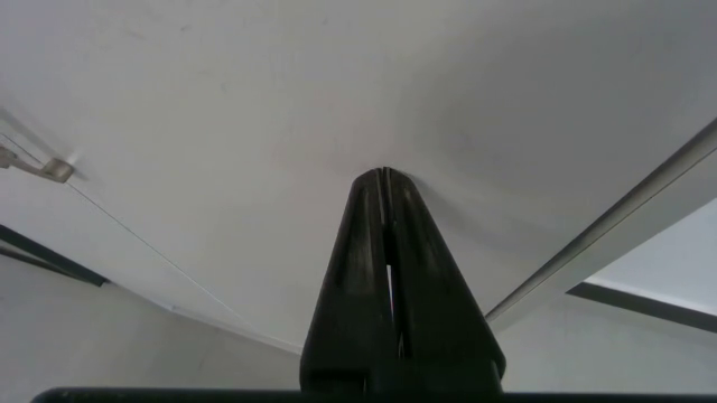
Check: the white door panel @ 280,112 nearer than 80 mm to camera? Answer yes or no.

no

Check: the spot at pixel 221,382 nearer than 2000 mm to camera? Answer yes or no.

yes

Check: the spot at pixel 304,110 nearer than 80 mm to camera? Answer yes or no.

no

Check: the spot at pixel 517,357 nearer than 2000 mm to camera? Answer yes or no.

yes

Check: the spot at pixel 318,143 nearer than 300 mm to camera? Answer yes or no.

yes

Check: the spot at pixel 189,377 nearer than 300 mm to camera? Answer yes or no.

no

